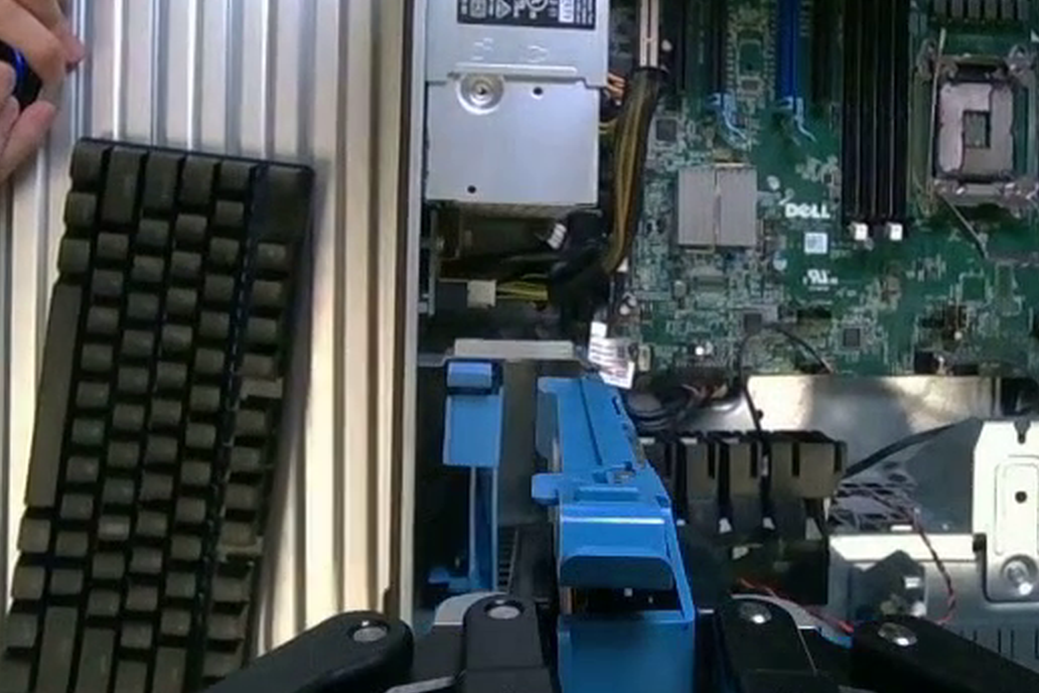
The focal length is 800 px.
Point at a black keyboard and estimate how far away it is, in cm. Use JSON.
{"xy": [154, 416], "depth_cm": 40.6}
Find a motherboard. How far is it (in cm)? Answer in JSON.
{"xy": [870, 133], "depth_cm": 45.1}
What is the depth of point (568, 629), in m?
0.103
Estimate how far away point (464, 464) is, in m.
0.294
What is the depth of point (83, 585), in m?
0.407
